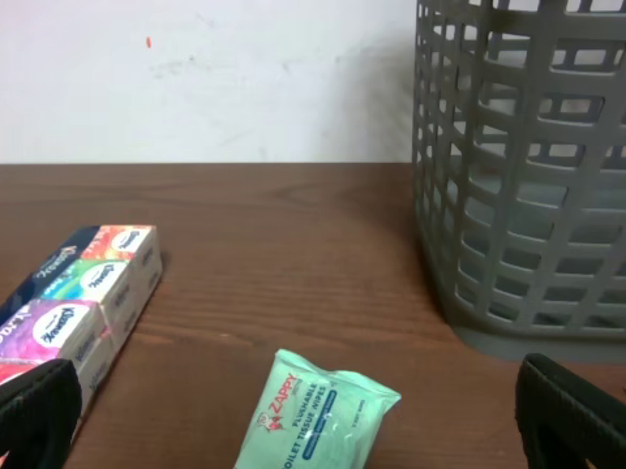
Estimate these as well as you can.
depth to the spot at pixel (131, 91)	57 centimetres
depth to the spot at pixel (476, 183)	25 centimetres
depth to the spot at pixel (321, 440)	23 centimetres
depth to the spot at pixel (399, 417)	27 centimetres
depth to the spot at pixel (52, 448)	8 centimetres
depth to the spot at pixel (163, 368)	30 centimetres
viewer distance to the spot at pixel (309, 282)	39 centimetres
